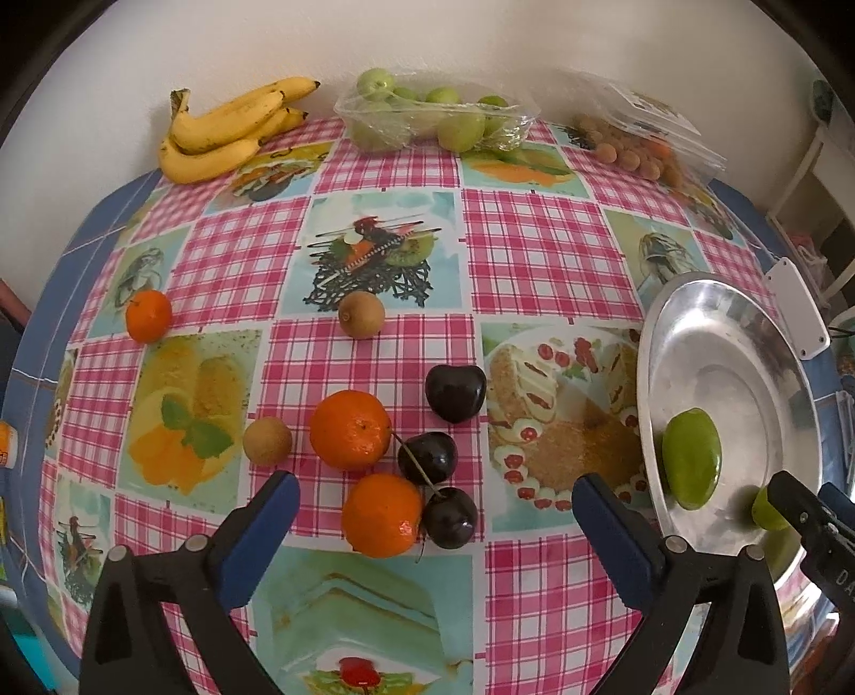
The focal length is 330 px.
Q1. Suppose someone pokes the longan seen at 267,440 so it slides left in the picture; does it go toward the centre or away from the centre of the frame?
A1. away from the centre

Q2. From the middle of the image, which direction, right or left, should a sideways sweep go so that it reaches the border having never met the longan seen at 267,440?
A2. right

